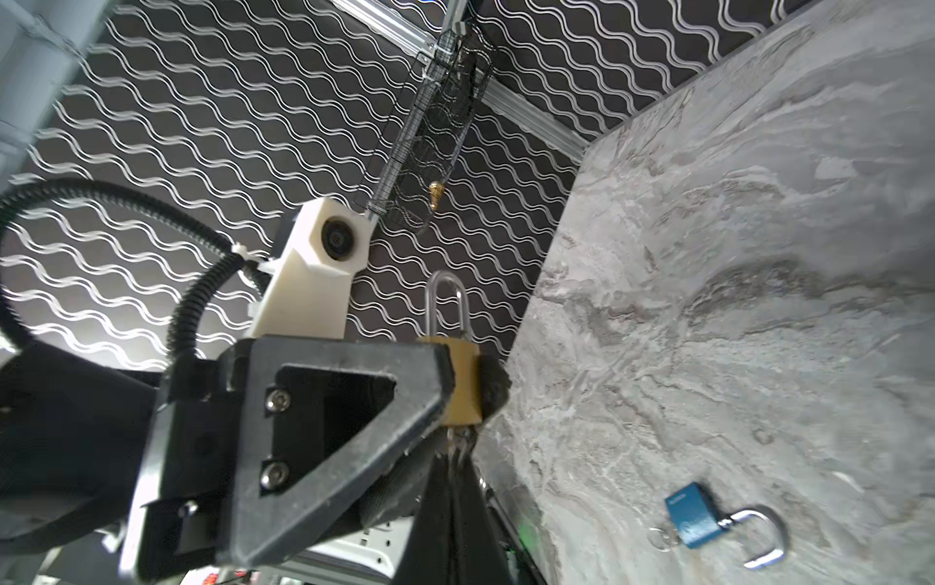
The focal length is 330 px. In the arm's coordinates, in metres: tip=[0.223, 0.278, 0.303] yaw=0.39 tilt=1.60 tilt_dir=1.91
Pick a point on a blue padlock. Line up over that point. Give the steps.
Blue padlock: pixel (693, 515)
Where the gripper would land: (447, 471)
Offset right in the image ≈ -0.070 m (as if seen from straight overhead; perspective puts the point's pixel right of the landing spot)
Offset up in the image ≈ 0.114 m (as if seen from straight overhead; perspective puts the point's pixel below the landing spot)
Image right, in the arm's axes = (cos(yaw), sin(yaw)) = (cos(0.39), sin(0.39)) = (0.925, 0.380)
Image up, in the arm's axes = (-sin(yaw), cos(yaw)) = (-0.380, 0.925)
Move = offset right × image right + offset up × image up = -0.070 × (0.925, 0.380) + 0.114 × (-0.380, 0.925) = (-0.108, 0.079) m
Target = tip + move = (0.223, 0.278) + (-0.108, 0.079) = (0.115, 0.357) m
Length of the move = √((-0.108)² + 0.079²) = 0.134 m
Already lined up (within 0.02 m)? 0.134 ≥ 0.02, so no
